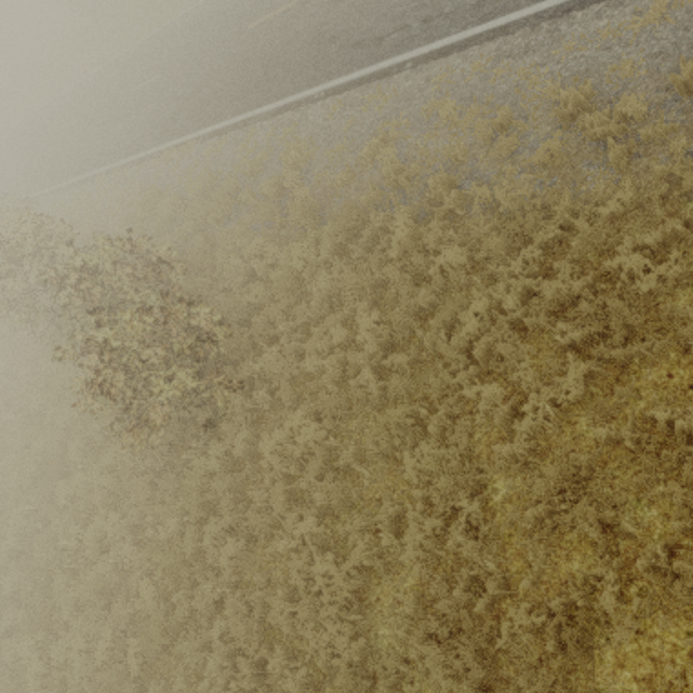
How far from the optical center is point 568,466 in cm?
617

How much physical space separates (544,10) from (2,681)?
51.7 feet

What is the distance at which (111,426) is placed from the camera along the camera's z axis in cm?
1046

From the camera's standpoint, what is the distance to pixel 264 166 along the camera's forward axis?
13682 mm

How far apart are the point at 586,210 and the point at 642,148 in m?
1.06

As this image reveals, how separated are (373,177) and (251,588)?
7.33m

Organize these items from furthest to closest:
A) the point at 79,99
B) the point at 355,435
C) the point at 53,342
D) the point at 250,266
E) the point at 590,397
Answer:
1. the point at 79,99
2. the point at 53,342
3. the point at 250,266
4. the point at 355,435
5. the point at 590,397

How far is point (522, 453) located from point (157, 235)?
1211 cm

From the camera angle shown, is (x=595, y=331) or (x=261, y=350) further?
(x=261, y=350)

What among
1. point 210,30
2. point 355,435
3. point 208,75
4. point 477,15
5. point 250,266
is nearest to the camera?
point 355,435

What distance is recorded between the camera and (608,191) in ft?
25.0

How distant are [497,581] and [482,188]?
5227 millimetres

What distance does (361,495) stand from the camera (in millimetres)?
8154

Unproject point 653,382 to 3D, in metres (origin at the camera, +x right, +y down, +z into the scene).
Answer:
(3.37, 0.40, 6.39)

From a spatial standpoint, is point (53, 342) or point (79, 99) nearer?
point (53, 342)

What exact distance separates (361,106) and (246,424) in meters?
6.98

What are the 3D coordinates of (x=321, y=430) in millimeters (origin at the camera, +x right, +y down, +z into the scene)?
(-394, 1297, 9001)

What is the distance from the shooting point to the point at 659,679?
5286 mm

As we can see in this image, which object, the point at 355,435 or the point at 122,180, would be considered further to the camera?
the point at 122,180

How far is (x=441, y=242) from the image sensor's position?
30.4 feet

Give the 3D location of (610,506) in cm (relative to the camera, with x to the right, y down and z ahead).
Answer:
(264, 160, 582)

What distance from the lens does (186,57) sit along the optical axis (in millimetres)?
19775

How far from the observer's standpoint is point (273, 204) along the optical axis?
39.7 ft
